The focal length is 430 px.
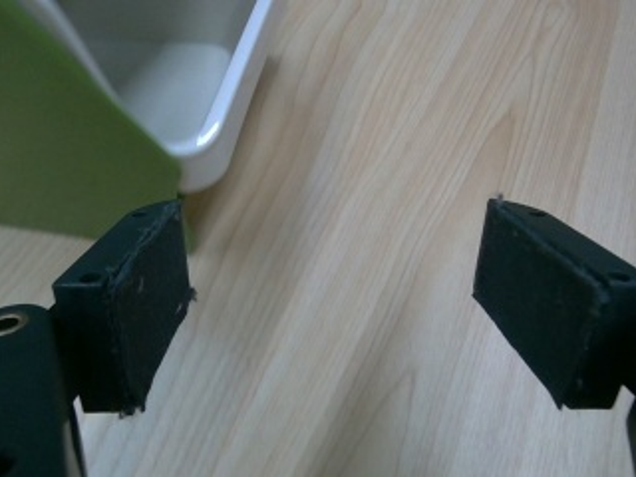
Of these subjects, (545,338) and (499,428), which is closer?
(545,338)

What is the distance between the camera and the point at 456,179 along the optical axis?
207 mm

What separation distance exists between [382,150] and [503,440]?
0.137 m

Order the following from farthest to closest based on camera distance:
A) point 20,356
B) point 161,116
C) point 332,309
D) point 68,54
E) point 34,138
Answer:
point 161,116 > point 332,309 > point 34,138 > point 68,54 > point 20,356

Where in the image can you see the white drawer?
[211, 110]

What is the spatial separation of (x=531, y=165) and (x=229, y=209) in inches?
5.75

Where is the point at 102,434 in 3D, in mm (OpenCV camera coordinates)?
(-79, 72, 154)

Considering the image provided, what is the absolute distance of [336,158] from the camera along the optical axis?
0.217 meters

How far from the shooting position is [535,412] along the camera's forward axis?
154 mm

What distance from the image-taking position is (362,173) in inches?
8.30

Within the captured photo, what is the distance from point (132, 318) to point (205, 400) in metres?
0.096

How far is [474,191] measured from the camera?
203mm

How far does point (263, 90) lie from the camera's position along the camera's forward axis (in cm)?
24.4

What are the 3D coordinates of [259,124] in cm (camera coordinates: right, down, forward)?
(-3.2, -6.1, 23.0)

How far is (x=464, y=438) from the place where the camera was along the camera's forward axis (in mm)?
151

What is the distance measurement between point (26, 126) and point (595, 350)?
159 millimetres

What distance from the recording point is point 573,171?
0.680 ft

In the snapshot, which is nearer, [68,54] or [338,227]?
[68,54]
